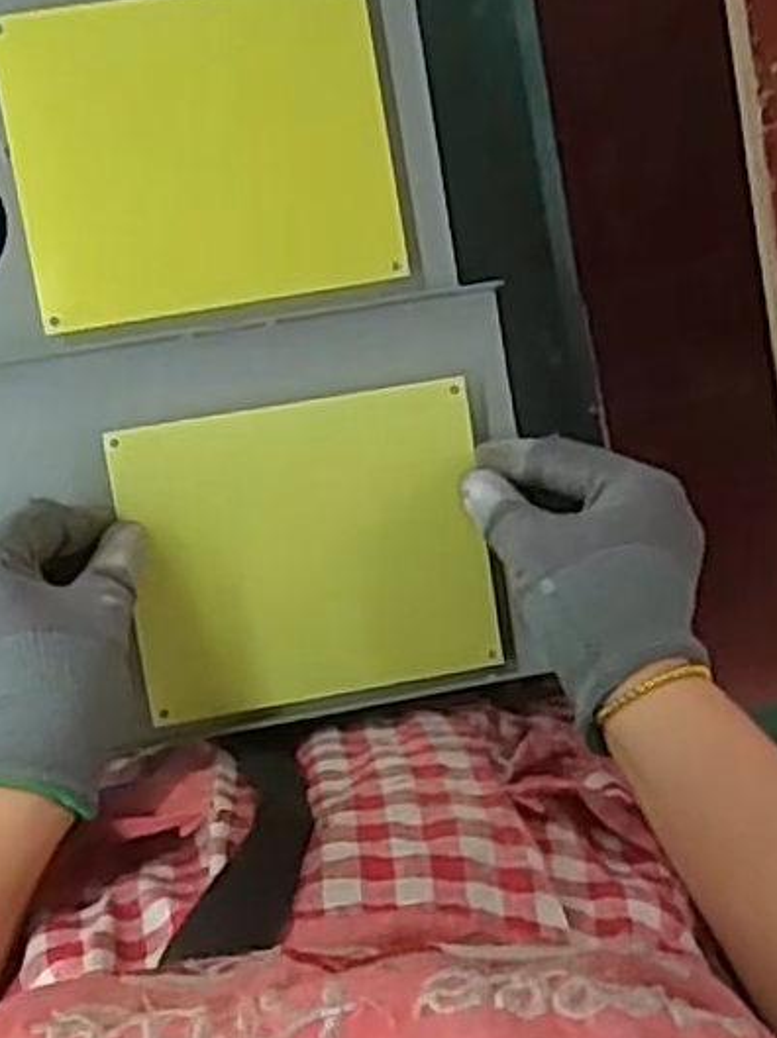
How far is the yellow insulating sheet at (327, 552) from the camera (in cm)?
51.1
